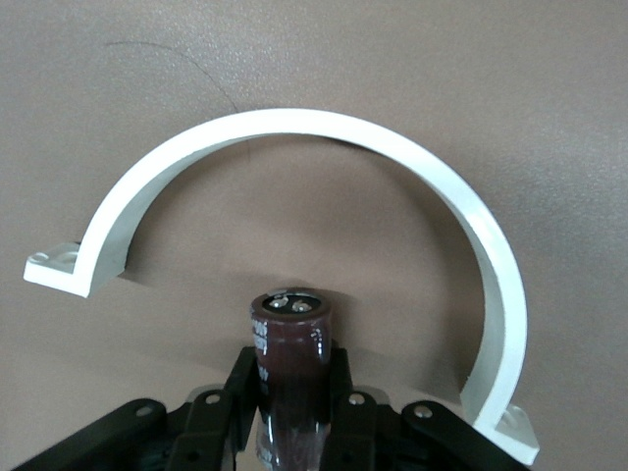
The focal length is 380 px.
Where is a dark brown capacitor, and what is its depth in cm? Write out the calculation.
Location: (290, 319)
Opposite edges: (260, 379), (328, 379)
Apparent size = 328 − 260 = 68 px
Actual size ≈ 2.4 cm
Depth = focal length × actual size / apparent size = 380 × 2.4 / 68 = 13.4 cm
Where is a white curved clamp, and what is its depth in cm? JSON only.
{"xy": [75, 269], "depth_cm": 13.4}
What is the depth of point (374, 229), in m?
0.14
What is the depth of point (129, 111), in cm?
14.2
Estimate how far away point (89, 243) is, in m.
0.13
